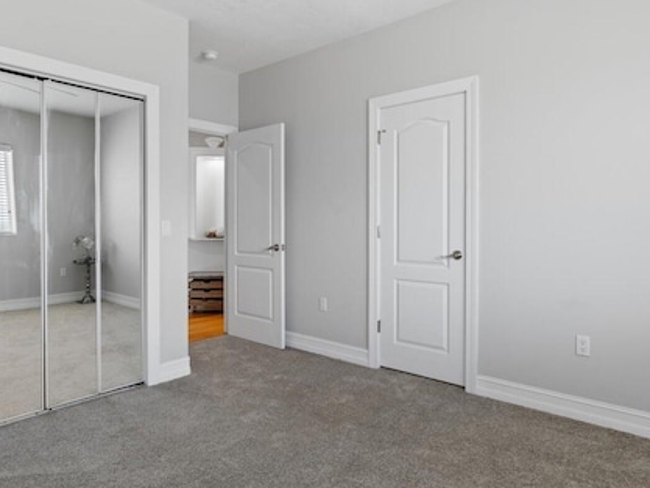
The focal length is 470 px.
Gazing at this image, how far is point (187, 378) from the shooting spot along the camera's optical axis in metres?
3.64

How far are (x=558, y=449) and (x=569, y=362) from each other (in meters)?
0.60

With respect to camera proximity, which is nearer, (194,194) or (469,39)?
(469,39)

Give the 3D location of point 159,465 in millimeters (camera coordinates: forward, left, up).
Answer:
(2351, 796, -1069)

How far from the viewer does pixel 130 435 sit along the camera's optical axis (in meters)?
2.68

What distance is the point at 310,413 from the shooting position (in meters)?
2.95

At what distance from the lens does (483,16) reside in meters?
3.10

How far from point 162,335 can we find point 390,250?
1839mm

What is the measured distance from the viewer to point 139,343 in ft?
11.4

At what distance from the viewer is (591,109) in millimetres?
2693

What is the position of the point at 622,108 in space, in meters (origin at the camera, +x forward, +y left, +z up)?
(2.58, -1.70, 0.78)

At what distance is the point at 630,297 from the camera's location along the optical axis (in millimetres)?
2607

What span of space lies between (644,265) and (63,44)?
3.70 metres

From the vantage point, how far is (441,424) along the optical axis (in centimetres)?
277

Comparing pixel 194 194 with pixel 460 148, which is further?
pixel 194 194

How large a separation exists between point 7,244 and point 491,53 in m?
3.27

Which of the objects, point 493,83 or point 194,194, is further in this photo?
point 194,194

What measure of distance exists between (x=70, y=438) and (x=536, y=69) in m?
3.49

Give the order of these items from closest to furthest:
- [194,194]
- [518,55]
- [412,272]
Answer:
1. [518,55]
2. [412,272]
3. [194,194]

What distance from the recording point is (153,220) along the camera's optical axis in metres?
3.40

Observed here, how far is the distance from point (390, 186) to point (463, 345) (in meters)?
1.31

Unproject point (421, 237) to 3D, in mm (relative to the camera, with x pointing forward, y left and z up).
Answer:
(3500, -733, 51)

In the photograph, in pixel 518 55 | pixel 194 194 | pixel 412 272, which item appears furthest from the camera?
pixel 194 194
